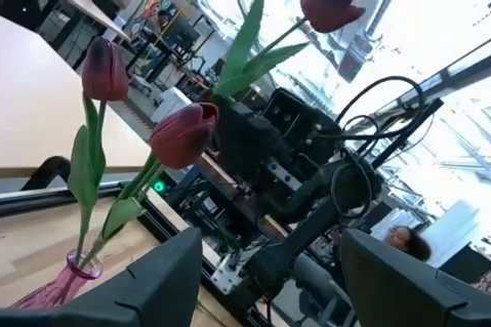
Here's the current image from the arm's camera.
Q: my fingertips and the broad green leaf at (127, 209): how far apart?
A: 0.167 metres.
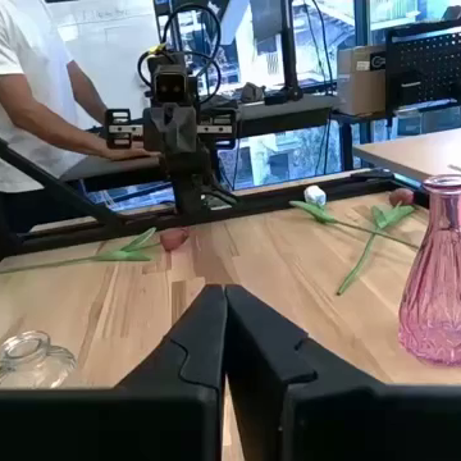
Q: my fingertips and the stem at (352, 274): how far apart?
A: 0.432 metres.
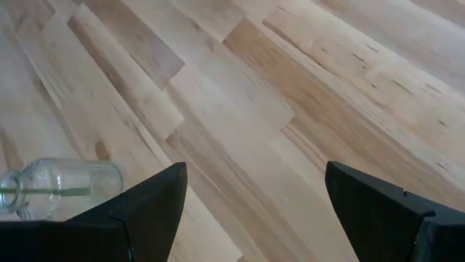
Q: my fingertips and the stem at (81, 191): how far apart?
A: 0.208 metres.
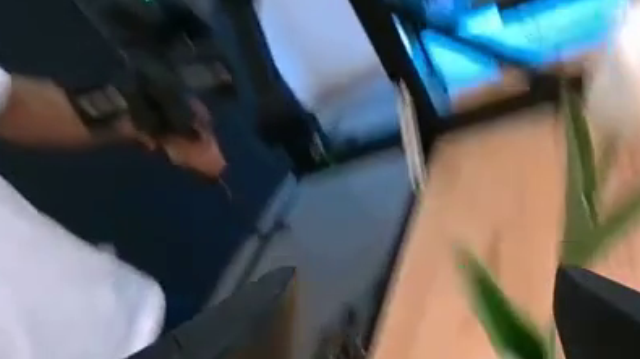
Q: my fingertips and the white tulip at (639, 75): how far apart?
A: 0.113 metres.
